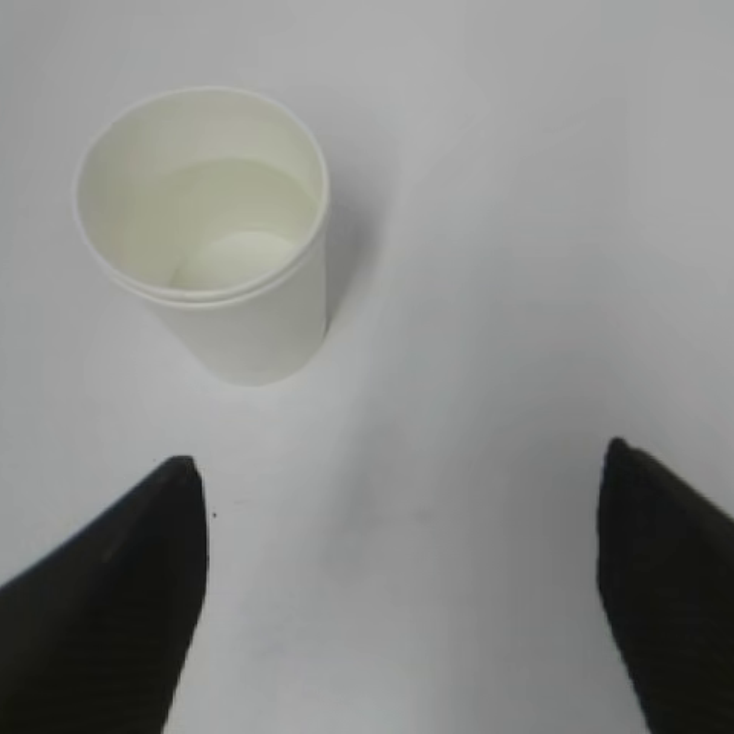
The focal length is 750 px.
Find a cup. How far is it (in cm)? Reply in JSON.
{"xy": [202, 190], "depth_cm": 26.9}
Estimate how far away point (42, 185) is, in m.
0.331
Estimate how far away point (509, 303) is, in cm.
30.4
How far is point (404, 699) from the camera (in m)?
0.241
